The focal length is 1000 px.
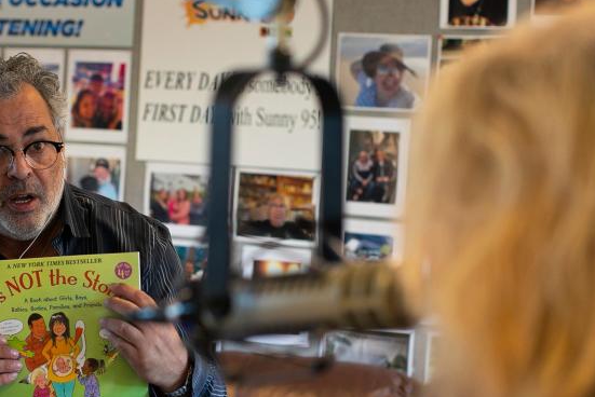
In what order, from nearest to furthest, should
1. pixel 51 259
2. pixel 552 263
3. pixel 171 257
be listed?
pixel 552 263 < pixel 51 259 < pixel 171 257

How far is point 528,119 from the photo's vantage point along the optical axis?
782 millimetres

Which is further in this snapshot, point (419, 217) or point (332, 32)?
point (332, 32)

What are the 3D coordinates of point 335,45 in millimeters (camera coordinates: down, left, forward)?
(-510, -126, 3355)

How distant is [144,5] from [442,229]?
9.39ft

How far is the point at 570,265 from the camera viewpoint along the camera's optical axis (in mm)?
755

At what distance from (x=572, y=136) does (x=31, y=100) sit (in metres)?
1.59

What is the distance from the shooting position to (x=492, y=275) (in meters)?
0.77

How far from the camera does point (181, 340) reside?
1.92 meters

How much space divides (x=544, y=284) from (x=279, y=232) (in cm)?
261

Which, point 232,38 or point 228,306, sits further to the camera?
point 232,38

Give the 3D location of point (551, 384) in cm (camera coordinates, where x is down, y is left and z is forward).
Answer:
(14, -19, 75)

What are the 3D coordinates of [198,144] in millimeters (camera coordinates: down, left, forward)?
(-190, 347, 3477)

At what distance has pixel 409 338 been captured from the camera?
331 centimetres

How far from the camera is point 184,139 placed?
11.4ft

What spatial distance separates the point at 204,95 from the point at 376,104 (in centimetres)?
60

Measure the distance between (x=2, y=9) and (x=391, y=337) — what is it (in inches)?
72.0

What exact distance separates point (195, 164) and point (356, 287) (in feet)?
8.93

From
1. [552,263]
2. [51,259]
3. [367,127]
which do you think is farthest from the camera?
[367,127]

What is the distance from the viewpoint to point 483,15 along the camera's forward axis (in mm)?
3272

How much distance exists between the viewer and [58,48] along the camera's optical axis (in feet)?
11.7

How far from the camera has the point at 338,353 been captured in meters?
3.36

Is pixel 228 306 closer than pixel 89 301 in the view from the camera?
Yes
